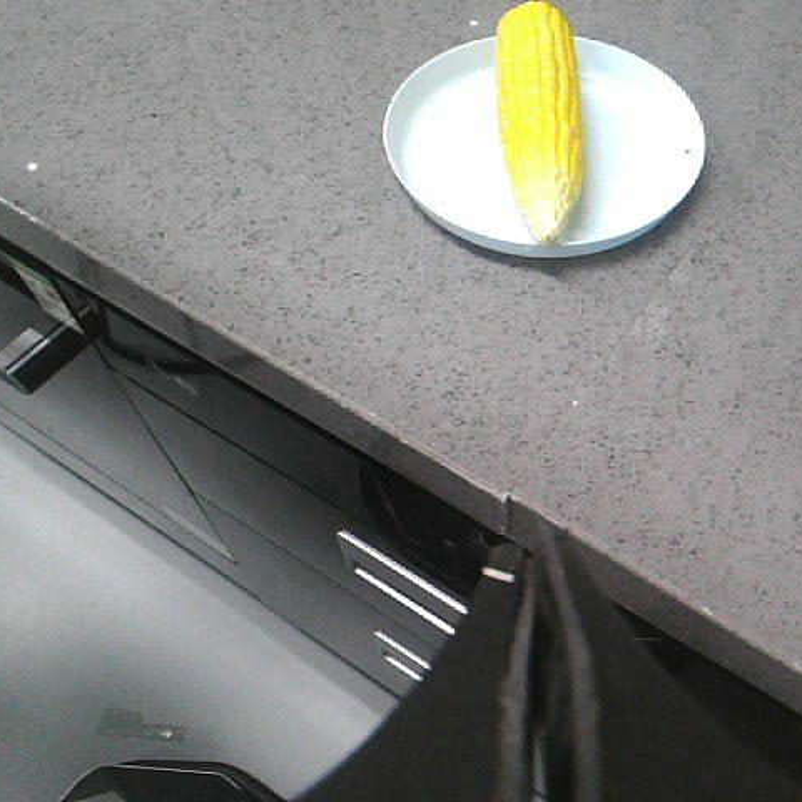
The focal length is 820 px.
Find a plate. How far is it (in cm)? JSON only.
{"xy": [645, 141], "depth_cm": 50.1}
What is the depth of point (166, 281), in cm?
42.8
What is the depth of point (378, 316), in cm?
42.1
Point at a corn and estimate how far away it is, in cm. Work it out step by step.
Location: (540, 124)
Endpoints: (501, 124), (581, 119)
Apparent size = √((581 - 501)² + (124 - 119)²) = 80 px
True size ≈ 4.4 cm
Depth = focal length · true size / apparent size = 820 · 4.4 / 80 = 45.1 cm
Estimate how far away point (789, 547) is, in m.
0.36
